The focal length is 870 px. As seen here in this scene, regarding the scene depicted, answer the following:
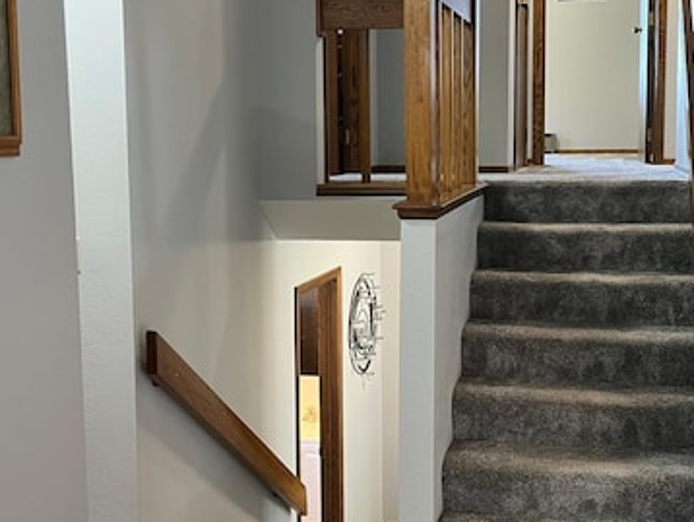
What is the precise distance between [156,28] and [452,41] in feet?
3.73

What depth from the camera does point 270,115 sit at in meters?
4.30

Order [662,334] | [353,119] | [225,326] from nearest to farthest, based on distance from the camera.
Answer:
1. [662,334]
2. [225,326]
3. [353,119]

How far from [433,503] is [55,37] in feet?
6.23

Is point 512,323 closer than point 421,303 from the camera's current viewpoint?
No

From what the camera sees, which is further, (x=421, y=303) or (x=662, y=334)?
(x=662, y=334)

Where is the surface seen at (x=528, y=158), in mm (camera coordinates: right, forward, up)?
(1334, 6257, 756)

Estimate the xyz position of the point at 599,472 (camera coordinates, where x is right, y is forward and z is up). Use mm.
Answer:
(869, 2938, -725)

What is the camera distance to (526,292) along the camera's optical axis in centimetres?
364

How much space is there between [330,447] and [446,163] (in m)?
2.84

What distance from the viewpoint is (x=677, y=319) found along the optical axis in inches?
136

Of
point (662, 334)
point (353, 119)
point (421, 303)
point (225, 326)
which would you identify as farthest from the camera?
point (353, 119)

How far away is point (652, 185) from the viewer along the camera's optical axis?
3903 mm

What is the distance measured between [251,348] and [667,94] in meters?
3.52

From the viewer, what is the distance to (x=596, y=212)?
3.98m

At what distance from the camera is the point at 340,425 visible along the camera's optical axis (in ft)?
18.7

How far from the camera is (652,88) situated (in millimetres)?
5949

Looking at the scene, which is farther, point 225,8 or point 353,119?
point 353,119

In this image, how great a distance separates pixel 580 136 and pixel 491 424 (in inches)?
210

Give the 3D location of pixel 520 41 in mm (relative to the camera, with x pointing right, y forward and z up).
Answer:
(1232, 6014, 1558)

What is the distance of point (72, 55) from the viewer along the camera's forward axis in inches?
119

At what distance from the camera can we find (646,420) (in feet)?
10.2

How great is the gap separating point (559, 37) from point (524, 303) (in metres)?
5.05
